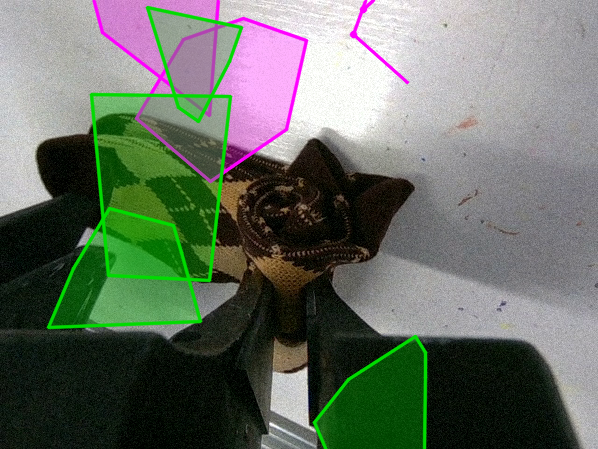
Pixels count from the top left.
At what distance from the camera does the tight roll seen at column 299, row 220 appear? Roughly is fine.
12 cm
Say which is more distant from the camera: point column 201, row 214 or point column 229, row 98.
point column 201, row 214
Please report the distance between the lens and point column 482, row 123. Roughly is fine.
12 cm
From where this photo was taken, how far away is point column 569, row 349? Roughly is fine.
15 cm
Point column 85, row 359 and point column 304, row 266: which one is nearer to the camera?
point column 85, row 359
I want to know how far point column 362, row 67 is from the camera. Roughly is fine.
12 cm
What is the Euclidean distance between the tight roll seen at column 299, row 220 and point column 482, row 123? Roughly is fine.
7 cm
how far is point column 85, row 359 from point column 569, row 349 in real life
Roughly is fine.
18 cm
